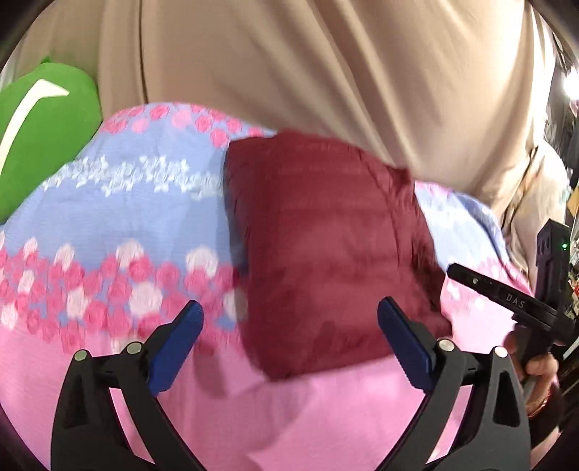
(1) Is the spot at pixel x=198, y=376 more distant from the camera than 40 cm?
Solution: nope
(2) What is the distance between the camera and the spot at pixel x=346, y=184?
Solution: roughly 23.8 cm
(3) How far are the spot at pixel x=284, y=196 and the spot at pixel x=142, y=232 from each other?
Solution: roughly 17.6 cm
(4) How far is the spot at pixel x=198, y=376 located from the spot at pixel x=309, y=152?
Solution: roughly 27.2 cm
(5) What is the distance between the spot at pixel x=346, y=184 and the spot at pixel x=358, y=399, measured point to point?
Solution: roughly 22.6 cm
(6) distance camera the spot at pixel x=284, y=196
Solution: roughly 22.6 cm
